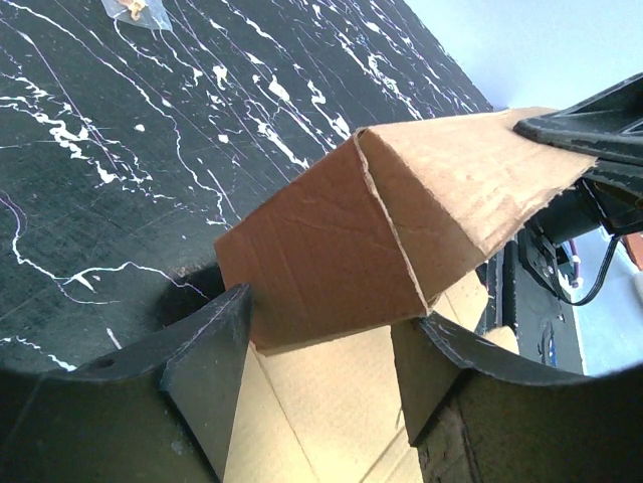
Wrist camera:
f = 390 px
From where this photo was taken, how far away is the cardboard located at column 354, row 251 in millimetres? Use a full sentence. The cardboard located at column 354, row 251 lies at roughly 110 millimeters from the camera.
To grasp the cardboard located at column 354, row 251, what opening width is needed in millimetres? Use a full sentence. The cardboard located at column 354, row 251 measures 47 millimeters across.
